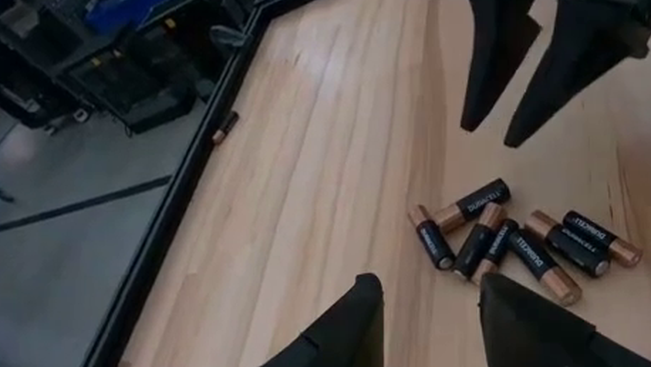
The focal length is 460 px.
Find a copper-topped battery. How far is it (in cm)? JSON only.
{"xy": [466, 209], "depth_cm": 28.8}
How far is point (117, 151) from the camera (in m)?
2.856
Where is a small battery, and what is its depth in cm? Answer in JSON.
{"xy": [624, 252], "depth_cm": 23.0}
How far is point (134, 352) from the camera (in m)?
0.373
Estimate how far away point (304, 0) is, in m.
0.625
